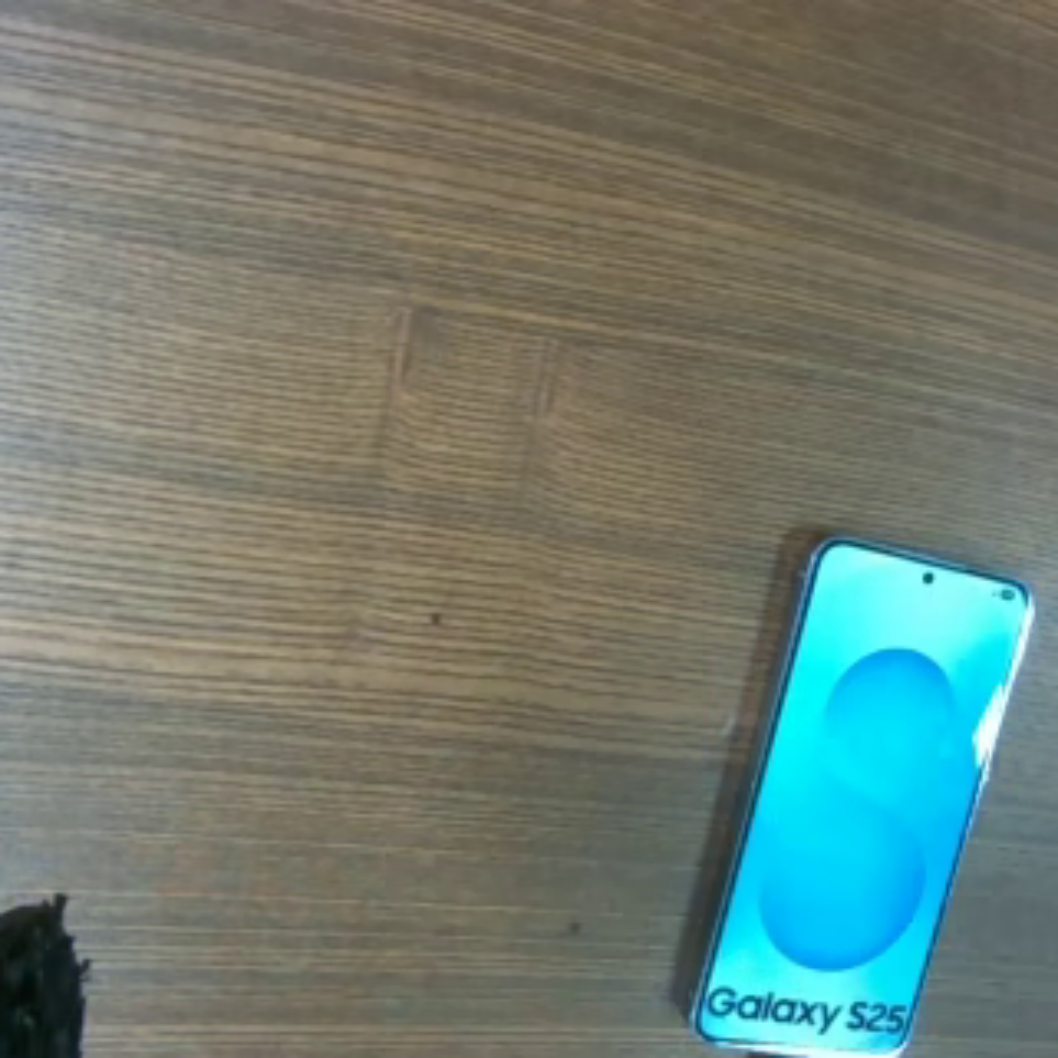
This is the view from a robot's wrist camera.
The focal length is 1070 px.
- camera to the phone distance pls
A rough figure will do. Tell me briefly.
- From the viewpoint of this photo, the phone is 29 centimeters away.
- The phone — how long is it? A rough figure will do. Tell me briefly.
- Tip to tip, the phone measures about 15 centimeters.
